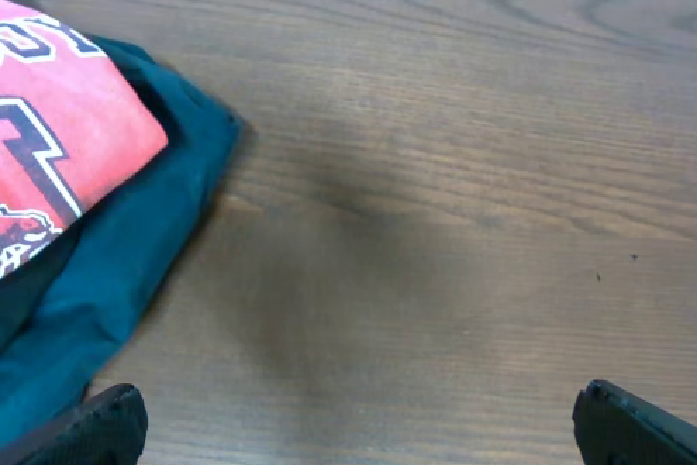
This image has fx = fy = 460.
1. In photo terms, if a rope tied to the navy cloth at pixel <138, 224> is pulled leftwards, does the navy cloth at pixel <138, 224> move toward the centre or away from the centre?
Away from the centre
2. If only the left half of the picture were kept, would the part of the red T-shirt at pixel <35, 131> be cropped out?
No
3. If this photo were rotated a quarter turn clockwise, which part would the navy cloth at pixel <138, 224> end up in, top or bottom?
Top
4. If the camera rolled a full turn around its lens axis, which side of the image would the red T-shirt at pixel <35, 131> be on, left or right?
Left
